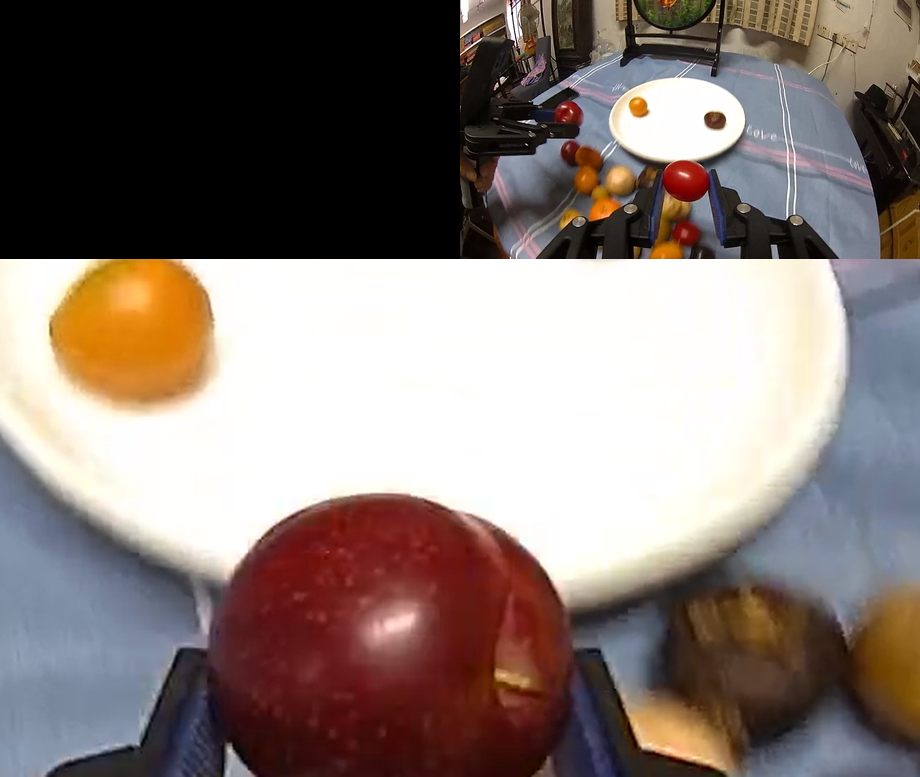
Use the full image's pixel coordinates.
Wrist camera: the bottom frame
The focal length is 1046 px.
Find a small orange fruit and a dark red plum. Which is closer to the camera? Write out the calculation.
Small orange fruit: pixel (131, 326), depth ≈ 25.4 cm
Dark red plum: pixel (394, 666), depth ≈ 9.7 cm
Depths: 9.7 < 25.4
Closer: dark red plum
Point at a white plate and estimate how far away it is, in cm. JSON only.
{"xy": [742, 453], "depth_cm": 26.3}
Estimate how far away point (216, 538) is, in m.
0.215
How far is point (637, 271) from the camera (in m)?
0.328
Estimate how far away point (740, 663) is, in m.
0.215
